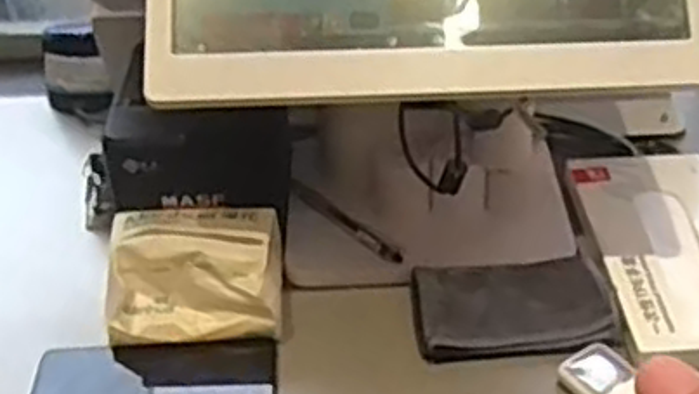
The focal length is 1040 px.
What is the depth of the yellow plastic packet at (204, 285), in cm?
74.9
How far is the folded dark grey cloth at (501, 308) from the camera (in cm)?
74.8
